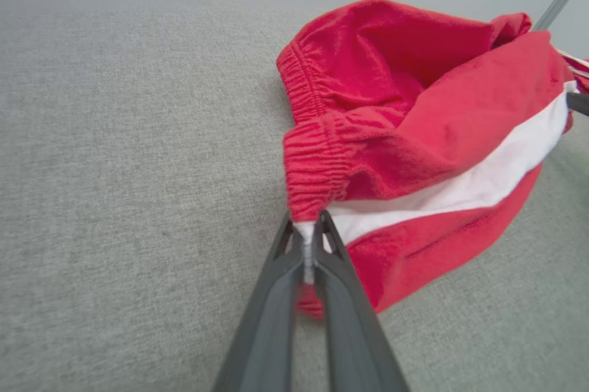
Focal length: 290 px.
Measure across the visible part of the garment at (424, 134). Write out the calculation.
Real size ≈ 15.5 cm
Edge pixels: (349, 4), (489, 244)
Size in the image = √((489 - 349)² + (244 - 4)²) = 278 px
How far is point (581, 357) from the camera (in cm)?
14.2
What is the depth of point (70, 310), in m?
0.096
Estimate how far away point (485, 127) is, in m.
0.141
